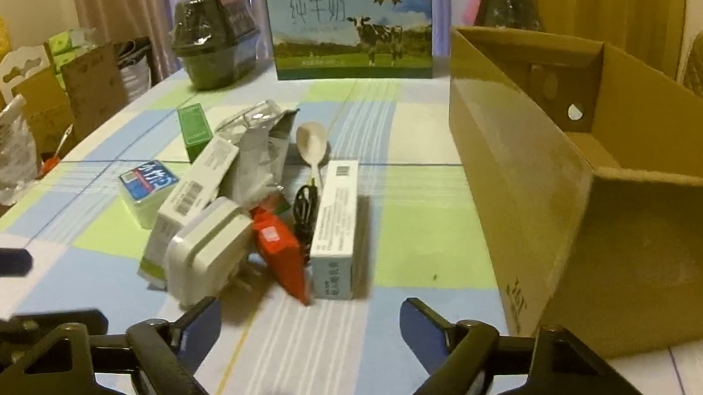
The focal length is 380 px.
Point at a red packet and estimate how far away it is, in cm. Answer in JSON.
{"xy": [283, 255], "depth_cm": 23.7}
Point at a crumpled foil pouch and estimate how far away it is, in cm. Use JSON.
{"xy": [261, 147], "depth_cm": 31.7}
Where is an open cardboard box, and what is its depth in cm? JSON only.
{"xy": [539, 177], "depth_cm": 16.2}
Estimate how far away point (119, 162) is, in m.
0.470
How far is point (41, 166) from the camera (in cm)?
104.1
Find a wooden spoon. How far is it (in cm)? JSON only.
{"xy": [314, 144], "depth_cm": 42.1}
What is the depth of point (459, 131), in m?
0.375
